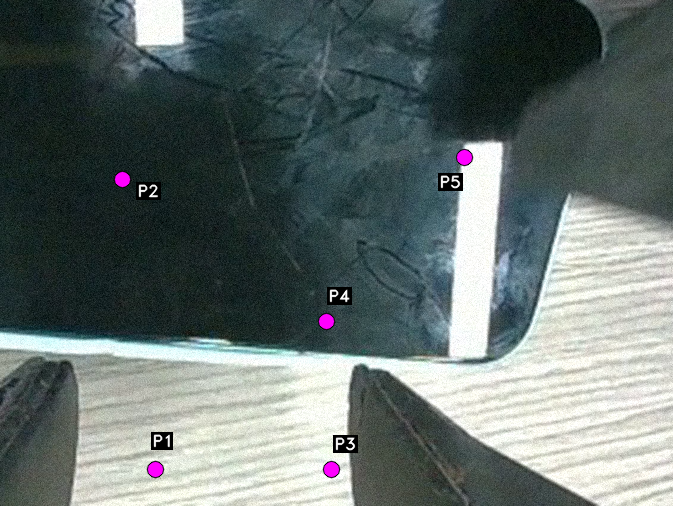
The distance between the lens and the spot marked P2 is 157mm.
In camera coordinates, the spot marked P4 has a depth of 177mm.
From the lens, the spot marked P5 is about 179mm away.
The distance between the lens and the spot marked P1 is 181mm.
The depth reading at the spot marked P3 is 196mm.
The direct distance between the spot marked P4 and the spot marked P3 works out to 37mm.
